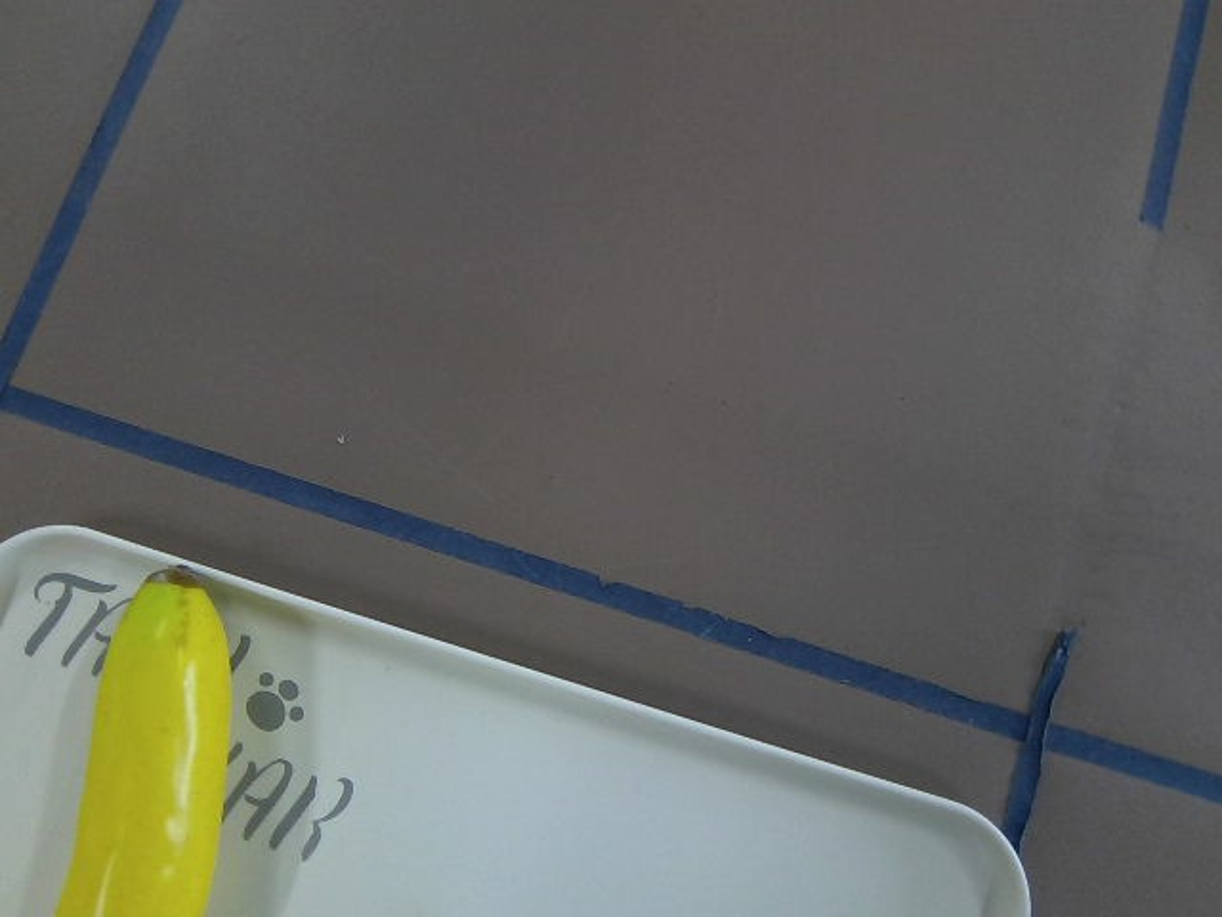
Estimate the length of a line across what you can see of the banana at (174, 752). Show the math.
Real size ≈ 4.1 cm
Opposite edges: (91, 736), (226, 762)
Size in pixels = sqrt((226 - 91)^2 + (762 - 736)^2) = 137 px
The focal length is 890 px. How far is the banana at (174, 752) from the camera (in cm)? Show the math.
Depth = focal length * real size / size in pixels = 890 * 4.1 / 137 = 26.6 cm
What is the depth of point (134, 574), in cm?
31.5
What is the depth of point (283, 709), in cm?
31.0
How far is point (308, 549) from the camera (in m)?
0.321
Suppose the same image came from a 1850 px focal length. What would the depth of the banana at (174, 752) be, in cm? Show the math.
Depth = focal length * real size / size in pixels = 1850 * 4.1 / 137 = 55.4 cm
